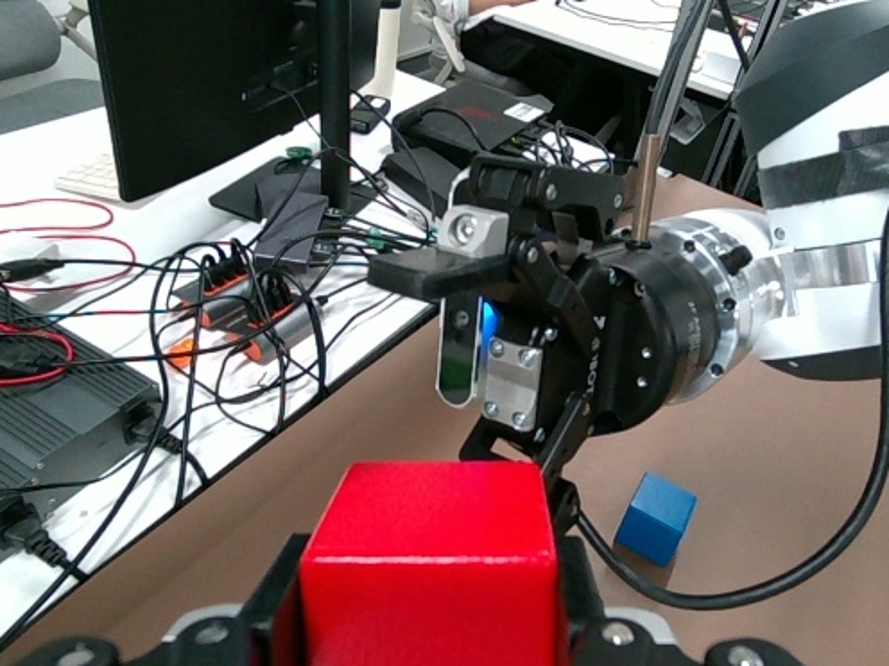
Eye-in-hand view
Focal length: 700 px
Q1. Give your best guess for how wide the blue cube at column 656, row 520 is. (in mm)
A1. 48

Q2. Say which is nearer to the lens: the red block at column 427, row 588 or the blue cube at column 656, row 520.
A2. red block

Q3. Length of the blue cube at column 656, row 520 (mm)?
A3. 69

